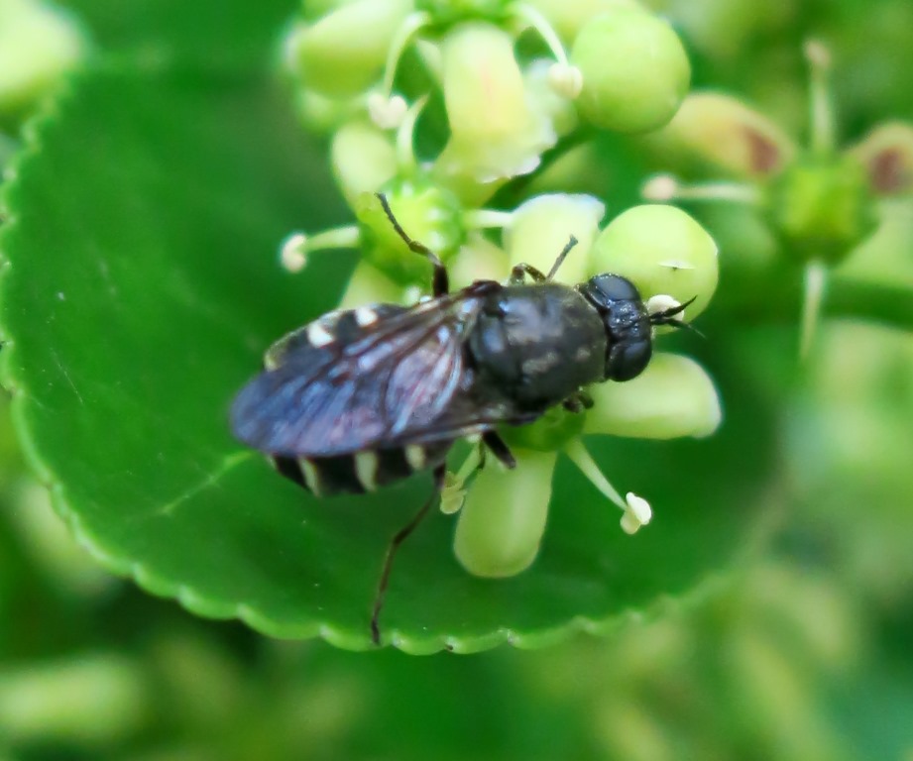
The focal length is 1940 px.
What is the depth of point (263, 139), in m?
0.064
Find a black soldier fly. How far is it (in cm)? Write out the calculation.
Pixel: (437, 378)
Opposite edges: (243, 441), (683, 306)
Size in pixels = sqrt((683 - 243)^2 + (441 - 306)^2) = 460 px
True size: about 1.1 cm
Distance = focal length * true size / size in pixels = 1940 * 1.1 / 460 = 4.6 cm
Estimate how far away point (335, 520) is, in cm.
5.1
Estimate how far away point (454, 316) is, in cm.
4.9
